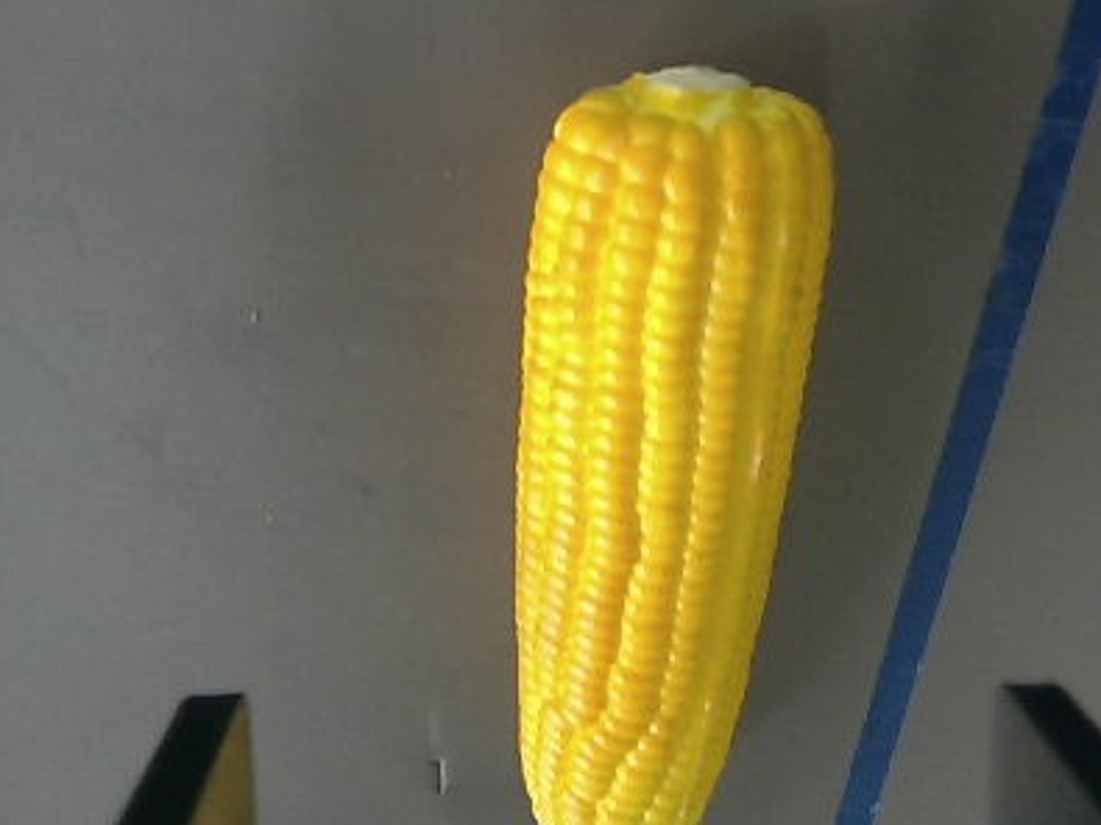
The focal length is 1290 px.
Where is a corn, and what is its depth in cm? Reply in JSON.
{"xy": [687, 176], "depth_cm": 20.2}
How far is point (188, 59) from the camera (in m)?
0.227
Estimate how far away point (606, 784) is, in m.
0.244
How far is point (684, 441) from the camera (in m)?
0.215
